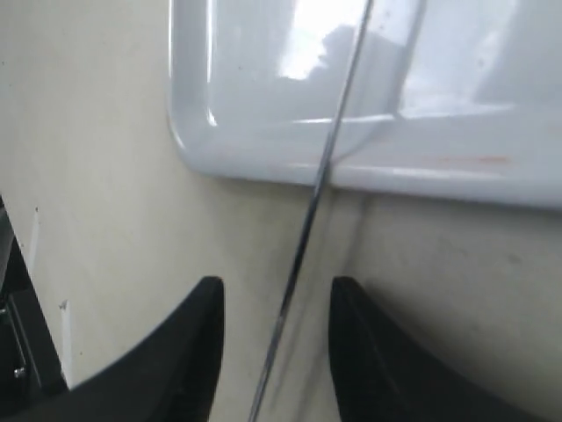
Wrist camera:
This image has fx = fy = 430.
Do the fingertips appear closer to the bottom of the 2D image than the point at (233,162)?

Yes.

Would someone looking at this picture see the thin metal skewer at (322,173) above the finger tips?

Yes.

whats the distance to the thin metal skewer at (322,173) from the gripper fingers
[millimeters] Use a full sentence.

The Euclidean distance from the gripper fingertips to the thin metal skewer at (322,173) is 40 mm.

